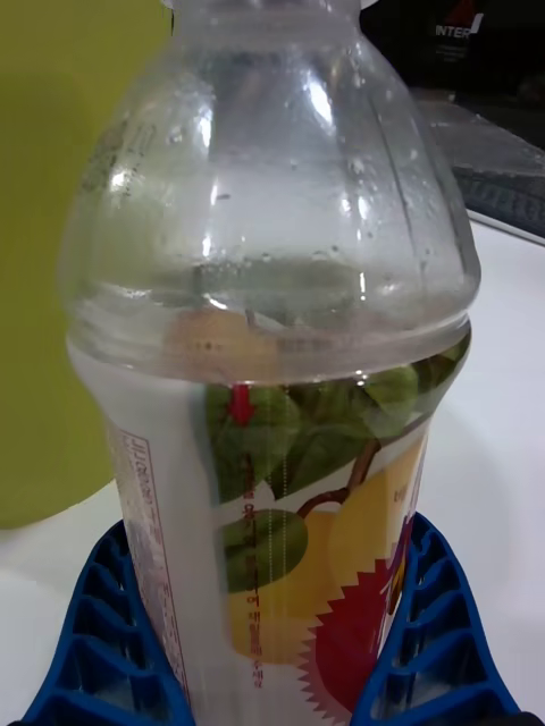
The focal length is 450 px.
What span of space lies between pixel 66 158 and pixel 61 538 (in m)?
0.17

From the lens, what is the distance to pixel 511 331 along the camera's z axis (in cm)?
37.7

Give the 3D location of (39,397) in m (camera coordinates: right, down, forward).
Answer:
(-0.089, 0.012, 0.172)

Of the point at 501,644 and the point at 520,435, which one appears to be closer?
the point at 501,644

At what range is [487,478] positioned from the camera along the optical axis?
9.86 inches

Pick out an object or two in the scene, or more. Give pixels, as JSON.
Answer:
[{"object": "bottle", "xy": [274, 340]}]

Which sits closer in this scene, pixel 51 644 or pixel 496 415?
pixel 51 644

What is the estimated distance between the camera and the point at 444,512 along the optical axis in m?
0.23

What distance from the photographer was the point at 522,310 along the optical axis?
1.332ft

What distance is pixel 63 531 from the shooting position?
0.689 ft

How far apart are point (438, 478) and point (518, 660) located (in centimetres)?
9.1

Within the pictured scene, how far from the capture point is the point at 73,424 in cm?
19.3

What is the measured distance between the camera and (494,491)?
24.4 cm

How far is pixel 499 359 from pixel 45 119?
333 mm

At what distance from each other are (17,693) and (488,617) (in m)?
0.19

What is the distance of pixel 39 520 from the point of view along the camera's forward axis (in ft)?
0.70

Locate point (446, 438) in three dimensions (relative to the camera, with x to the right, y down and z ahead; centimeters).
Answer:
(11.0, 4.4, 27.4)
